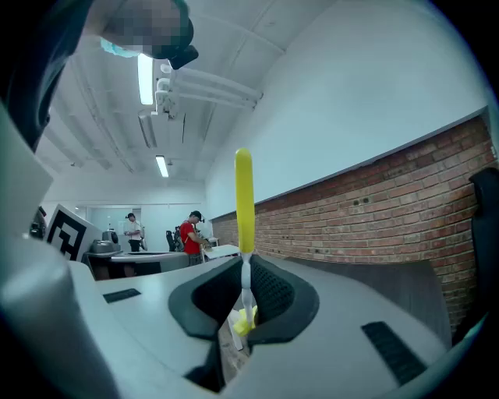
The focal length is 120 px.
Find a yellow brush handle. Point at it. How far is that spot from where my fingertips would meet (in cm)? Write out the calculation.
Where the fingertips would meet: at (242, 252), depth ≈ 10.7 cm
Yellow brush handle: at (245, 203), depth ≈ 9.0 cm
Ahead = object depth - fingertip depth = 9.0 - 10.7 = -1.7 cm
Right of the fingertips ≈ 0.3 cm
Down from the fingertips ≈ -4.9 cm
Total distance = √(ahead² + right² + down²) = √((-1.7)² + 0.3² + (-4.9)²) = 5.2 cm
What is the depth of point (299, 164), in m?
0.935
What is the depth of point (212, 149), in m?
2.960
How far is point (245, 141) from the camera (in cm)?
176.2
